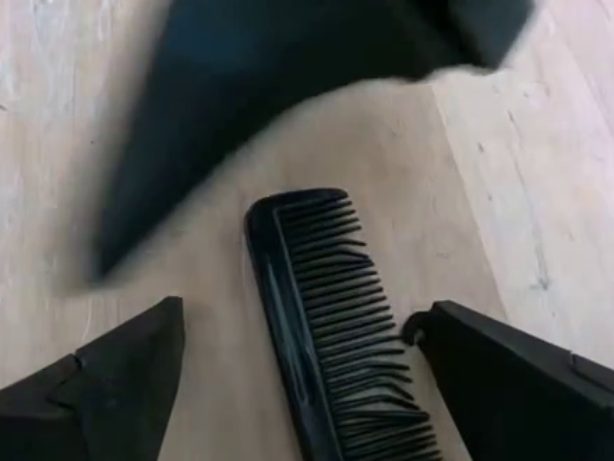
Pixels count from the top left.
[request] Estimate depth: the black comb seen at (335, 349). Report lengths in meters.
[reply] 0.107m
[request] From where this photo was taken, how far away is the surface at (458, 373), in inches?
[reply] 3.7in
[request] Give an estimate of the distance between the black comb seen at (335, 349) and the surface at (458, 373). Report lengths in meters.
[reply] 0.027m
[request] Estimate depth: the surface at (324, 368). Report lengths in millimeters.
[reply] 105mm
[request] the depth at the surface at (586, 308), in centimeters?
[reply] 12.0cm
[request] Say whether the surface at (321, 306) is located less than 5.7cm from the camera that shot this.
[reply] no
